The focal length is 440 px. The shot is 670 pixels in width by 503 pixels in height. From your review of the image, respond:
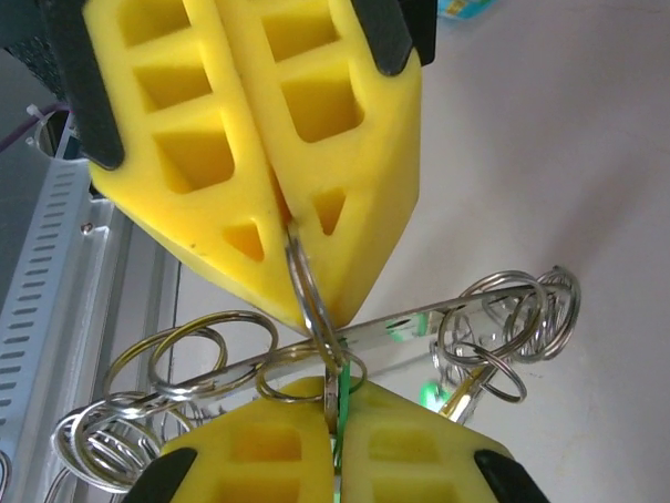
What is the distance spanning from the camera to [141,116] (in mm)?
63

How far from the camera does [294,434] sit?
0.233 feet

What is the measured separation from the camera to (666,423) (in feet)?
0.805

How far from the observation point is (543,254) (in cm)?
30.6

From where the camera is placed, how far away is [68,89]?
65 millimetres

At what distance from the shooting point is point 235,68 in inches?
2.51

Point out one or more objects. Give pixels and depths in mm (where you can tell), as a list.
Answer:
- green key tag (343, 397): 77 mm
- keyring (441, 336)

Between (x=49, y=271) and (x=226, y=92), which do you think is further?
(x=49, y=271)

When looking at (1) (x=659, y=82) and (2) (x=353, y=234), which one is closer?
(2) (x=353, y=234)

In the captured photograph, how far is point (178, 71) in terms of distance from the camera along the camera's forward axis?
66mm

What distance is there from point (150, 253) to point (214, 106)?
0.980ft

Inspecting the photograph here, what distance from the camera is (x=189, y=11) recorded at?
64 millimetres

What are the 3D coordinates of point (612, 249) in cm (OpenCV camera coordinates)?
(19.4, -0.1, 30.4)

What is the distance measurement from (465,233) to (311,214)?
277mm

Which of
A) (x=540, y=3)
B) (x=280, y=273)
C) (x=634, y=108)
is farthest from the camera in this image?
(x=540, y=3)

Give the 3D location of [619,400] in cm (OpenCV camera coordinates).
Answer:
(16.5, 8.6, 25.3)

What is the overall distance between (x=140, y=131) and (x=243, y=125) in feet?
0.051

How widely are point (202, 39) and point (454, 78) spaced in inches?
15.53
